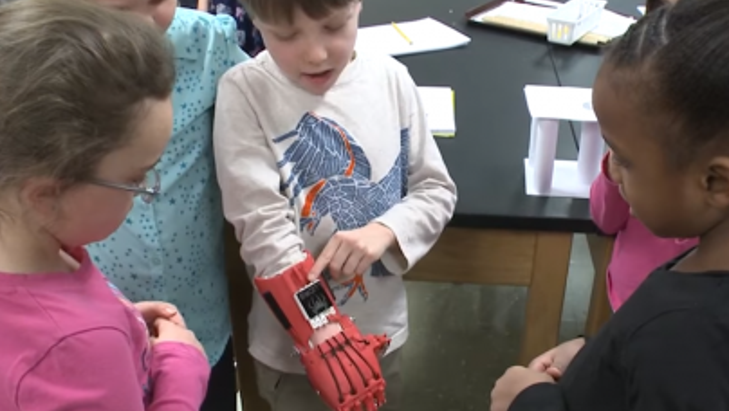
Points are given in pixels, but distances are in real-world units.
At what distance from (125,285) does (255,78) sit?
1.12ft

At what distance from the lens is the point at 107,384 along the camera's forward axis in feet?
2.06

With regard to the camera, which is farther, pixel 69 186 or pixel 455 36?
pixel 455 36

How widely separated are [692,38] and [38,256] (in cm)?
56

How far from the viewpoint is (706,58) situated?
1.97 feet

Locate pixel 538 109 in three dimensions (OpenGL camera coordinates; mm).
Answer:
(261, 144, -1184)

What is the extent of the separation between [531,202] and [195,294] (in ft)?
1.70

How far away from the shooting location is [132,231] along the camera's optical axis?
3.41 ft

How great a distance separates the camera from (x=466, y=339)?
6.75 ft

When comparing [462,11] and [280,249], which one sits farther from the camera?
[462,11]

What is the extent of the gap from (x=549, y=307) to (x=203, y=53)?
671 millimetres

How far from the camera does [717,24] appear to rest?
1.99ft

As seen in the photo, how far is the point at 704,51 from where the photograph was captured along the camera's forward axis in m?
0.60

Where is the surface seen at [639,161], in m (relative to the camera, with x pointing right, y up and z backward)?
(0.23, 0.04, -0.65)

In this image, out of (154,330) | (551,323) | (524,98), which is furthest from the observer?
(524,98)

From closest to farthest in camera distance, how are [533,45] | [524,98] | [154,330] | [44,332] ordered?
[44,332] → [154,330] → [524,98] → [533,45]

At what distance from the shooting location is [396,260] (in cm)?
106

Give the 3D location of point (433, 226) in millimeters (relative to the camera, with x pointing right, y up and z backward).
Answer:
(95, -29, -1068)

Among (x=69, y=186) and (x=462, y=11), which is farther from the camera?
(x=462, y=11)

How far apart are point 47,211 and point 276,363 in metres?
0.54

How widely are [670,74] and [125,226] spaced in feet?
2.33

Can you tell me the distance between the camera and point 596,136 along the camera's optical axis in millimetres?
1199

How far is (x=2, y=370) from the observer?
2.10ft
